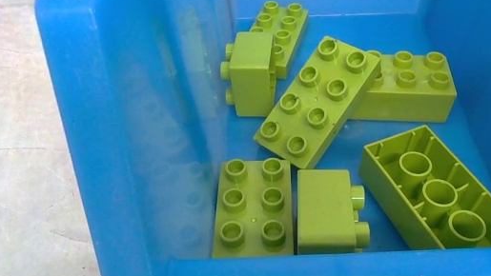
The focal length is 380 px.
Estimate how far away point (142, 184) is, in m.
0.082
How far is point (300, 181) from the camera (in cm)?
13.7
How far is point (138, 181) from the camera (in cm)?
8.1
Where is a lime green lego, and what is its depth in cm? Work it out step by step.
Position in the image: (437, 205)
Edge pixels: (403, 236), (471, 173)
Apparent size = √((471 − 403)² + (236 − 173)²) = 93 px
Physical size ≈ 3.6 cm
Depth = focal length × physical size ÷ apparent size = 380 × 3.6 ÷ 93 = 14.7 cm
